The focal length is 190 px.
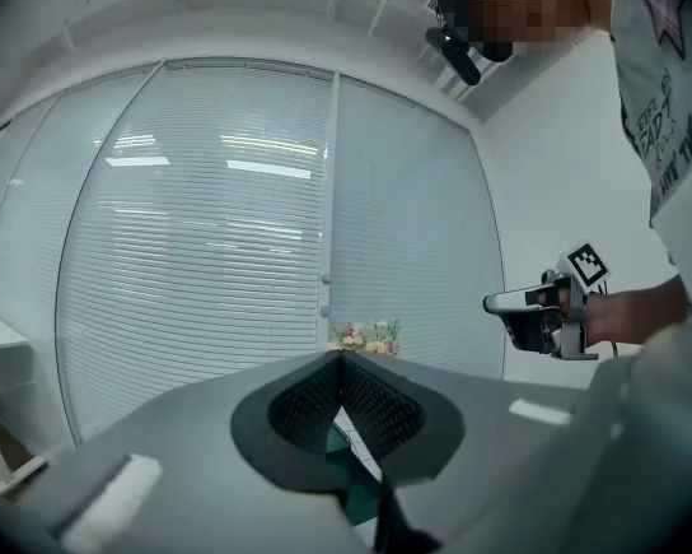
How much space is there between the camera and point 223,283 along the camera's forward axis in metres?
0.557

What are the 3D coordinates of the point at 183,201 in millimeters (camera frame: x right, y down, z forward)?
(-573, -253, 522)

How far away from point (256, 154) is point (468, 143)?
57.53 inches

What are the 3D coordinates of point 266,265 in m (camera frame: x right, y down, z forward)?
(-0.264, -0.035, 0.608)

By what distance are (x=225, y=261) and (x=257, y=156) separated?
1.407 ft

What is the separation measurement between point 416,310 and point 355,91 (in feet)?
4.057

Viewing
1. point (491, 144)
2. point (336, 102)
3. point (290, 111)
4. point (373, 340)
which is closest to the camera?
point (373, 340)

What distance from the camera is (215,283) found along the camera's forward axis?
54.8 centimetres

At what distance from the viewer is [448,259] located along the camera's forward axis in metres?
0.859

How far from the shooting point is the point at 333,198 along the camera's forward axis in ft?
2.315

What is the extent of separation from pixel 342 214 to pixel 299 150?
332mm

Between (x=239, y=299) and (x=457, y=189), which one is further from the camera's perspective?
(x=457, y=189)

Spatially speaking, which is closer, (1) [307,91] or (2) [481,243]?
(1) [307,91]

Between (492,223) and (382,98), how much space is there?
1055mm

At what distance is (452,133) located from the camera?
3.425 feet

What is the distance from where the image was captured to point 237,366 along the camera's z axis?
0.547 meters

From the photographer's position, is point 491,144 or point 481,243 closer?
point 481,243

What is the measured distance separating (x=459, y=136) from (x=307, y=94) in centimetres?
110.0

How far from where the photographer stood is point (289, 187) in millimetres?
654

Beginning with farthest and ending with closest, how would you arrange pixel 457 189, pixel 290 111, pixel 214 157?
1. pixel 457 189
2. pixel 290 111
3. pixel 214 157

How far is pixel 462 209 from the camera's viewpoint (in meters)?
0.941

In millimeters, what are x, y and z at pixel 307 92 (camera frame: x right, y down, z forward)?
(-202, -949, 724)

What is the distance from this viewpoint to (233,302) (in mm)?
563
